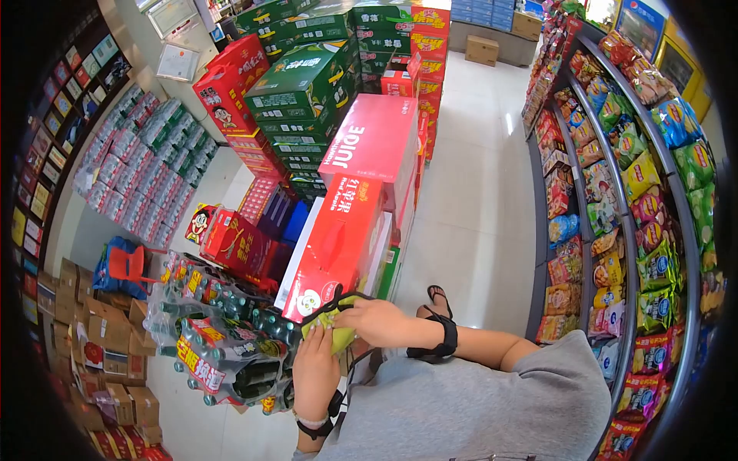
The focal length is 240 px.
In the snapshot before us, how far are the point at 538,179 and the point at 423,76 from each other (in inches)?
49.31

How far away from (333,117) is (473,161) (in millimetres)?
1507

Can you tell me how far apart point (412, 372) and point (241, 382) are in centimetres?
44.2

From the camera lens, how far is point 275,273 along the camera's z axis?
49.98 inches

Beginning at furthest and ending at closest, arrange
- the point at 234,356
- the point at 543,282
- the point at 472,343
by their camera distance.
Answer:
the point at 543,282 → the point at 234,356 → the point at 472,343

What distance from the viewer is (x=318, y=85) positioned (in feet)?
2.22

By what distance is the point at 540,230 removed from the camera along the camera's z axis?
1.38 meters

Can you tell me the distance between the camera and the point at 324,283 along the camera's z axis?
1.447ft

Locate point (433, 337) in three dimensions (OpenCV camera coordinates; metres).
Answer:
(0.094, 0.186, 0.330)

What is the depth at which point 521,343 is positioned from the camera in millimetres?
318

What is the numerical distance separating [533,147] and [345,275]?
202.4cm

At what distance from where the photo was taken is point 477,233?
1543 mm

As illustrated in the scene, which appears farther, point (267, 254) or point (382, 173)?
point (267, 254)

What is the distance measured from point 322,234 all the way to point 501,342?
0.41 m

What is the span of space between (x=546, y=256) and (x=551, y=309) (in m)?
0.37

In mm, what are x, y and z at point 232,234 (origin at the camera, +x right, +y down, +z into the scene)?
(-636, 69, 928)

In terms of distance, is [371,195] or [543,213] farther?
[543,213]

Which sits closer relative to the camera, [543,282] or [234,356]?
[234,356]

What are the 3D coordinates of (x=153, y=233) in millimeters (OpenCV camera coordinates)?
(-2618, 177, 1895)

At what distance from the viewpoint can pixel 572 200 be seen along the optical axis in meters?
1.39

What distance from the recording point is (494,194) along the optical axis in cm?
166.0

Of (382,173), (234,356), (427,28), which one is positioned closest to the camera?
(234,356)

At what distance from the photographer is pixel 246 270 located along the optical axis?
1103 mm
